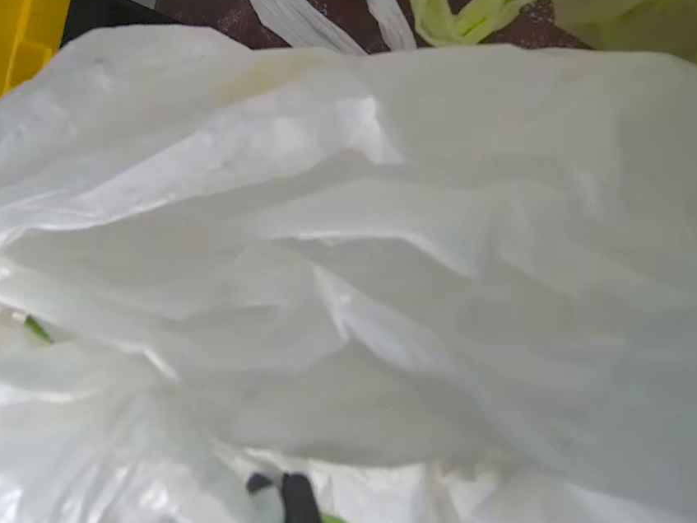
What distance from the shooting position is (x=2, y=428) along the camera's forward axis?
0.285ft

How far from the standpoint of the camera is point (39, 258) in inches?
3.50

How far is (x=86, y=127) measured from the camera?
9.7cm

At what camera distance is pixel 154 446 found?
0.085 meters

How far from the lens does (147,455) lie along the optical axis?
8.4 centimetres

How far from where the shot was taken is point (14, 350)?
3.42 inches

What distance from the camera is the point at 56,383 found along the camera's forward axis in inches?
3.41

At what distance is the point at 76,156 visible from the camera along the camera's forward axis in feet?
0.305

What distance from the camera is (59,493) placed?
0.087 m
